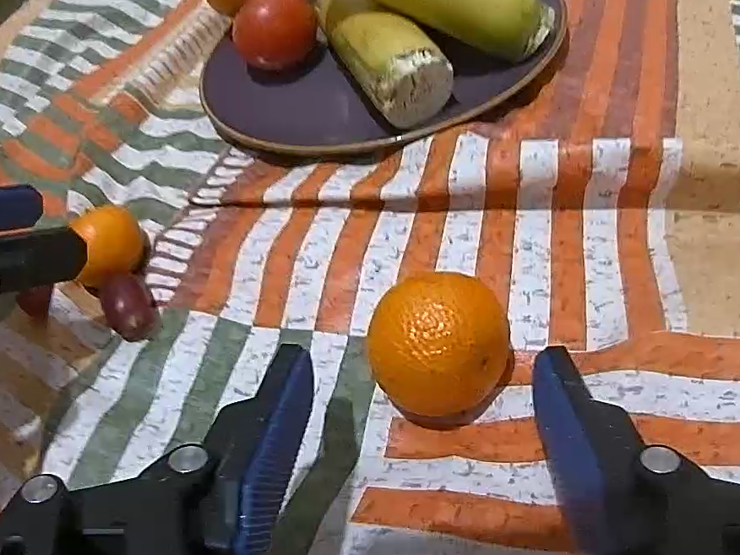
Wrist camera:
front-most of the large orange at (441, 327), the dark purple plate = The large orange
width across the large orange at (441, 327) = 3.6 centimetres
